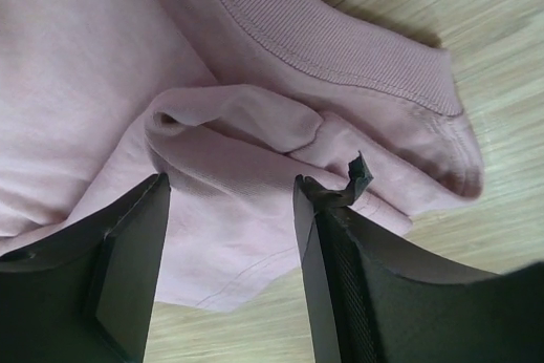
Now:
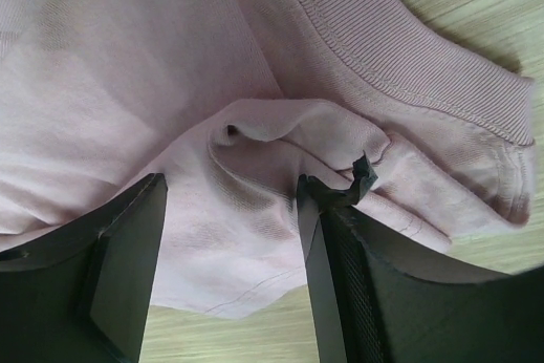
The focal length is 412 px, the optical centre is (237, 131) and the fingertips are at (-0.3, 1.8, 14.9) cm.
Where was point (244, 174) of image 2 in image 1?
[187, 160]
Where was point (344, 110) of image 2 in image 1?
[270, 93]
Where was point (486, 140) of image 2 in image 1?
[419, 113]
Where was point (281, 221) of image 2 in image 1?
[242, 206]
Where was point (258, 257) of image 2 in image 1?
[229, 245]
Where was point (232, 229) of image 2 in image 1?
[196, 216]
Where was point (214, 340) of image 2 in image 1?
[218, 337]
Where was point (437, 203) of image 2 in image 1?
[385, 180]
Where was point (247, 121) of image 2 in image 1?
[175, 108]
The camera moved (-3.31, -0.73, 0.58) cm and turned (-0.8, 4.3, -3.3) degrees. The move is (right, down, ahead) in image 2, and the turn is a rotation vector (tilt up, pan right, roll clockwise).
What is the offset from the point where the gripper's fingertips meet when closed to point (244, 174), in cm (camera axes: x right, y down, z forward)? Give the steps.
Match in image 1: (187, 160)
Lens distortion: small
Without the rotation = (187, 160) rotated by (0.8, -4.3, 3.3) degrees = (154, 151)
Parallax in x = 154 - 244 = -90 px
Pixels from centre = 154 - 237 = -83 px
Depth = (focal length * move right - pixels from centre * move ahead) / parallax = (412 * (-3.31) - (-83) * 0.58) / (-90) = (-1363.72 - (-48.14)) / (-90) = -1315.58 / (-90) = 14.6 cm
Right of the camera = (x - centre x) * depth / focal length = (244 - 237) * 14.6 / 412 = 0.2 cm
Down from the camera = (y - centre y) * depth / focal length = (174 - 131) * 14.6 / 412 = 1.5 cm
Offset = (right, down, depth) - fingertips = (0.2, 1.5, 14.6) - (-0.3, 1.8, 14.9) = (0.5, -0.3, -0.3) cm
If I closed now, would that point be between the fingertips? yes
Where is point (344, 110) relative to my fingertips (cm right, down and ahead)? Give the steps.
Match in image 1: (270, 93)
Lens distortion: small
Without the rotation = (270, 93) rotated by (0.8, -4.3, 3.3) degrees = (241, 88)
Parallax in x = 241 - 344 = -103 px
Pixels from centre = 241 - 237 = 4 px
Depth = (focal length * move right - pixels from centre * move ahead) / parallax = (412 * (-3.31) - 4 * 0.58) / (-103) = (-1363.72 - 2.32) / (-103) = -1366.04 / (-103) = 13.3 cm
Right of the camera = (x - centre x) * depth / focal length = (344 - 237) * 13.3 / 412 = 3.5 cm
Down from the camera = (y - centre y) * depth / focal length = (110 - 131) * 13.3 / 412 = -0.7 cm
Offset = (right, down, depth) - fingertips = (3.5, -0.7, 13.3) - (-0.3, 1.8, 14.9) = (3.8, -2.5, -1.6) cm
If I closed now, would that point be between the fingertips? no
